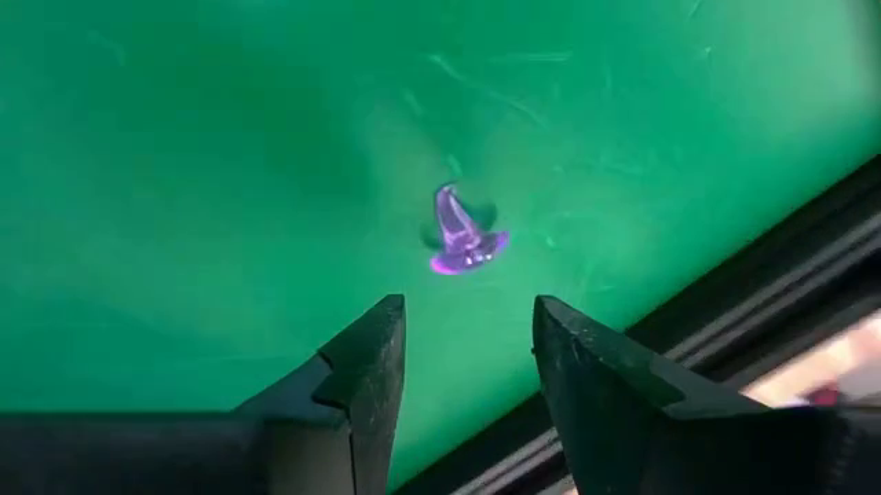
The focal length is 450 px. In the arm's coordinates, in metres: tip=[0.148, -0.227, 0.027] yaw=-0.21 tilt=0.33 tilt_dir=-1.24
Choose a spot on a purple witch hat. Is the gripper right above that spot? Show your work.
Purple witch hat: at (472, 246)
Going straight down, the gripper lands at: (454, 238)
Offset right in the picture ≈ 0.006 m
Offset up in the picture ≈ -0.004 m
Picture right, in the arm's axes = (cos(yaw), sin(yaw)) = (cos(-0.21), sin(-0.21)) = (0.978, -0.208)
Picture up, in the arm's axes = (-sin(yaw), cos(yaw)) = (0.208, 0.978)
Move = offset right × picture right + offset up × picture up = 0.006 × (0.978, -0.208) + (-0.004) × (0.208, 0.978) = (0.005, -0.005) m
Goal = tip + move = (0.148, -0.227) + (0.005, -0.005) = (0.153, -0.232) m
Distance to move = √(0.005² + (-0.005)²) = 0.007 m
Lined up (within 0.02 m)? 0.007 < 0.02, so yes
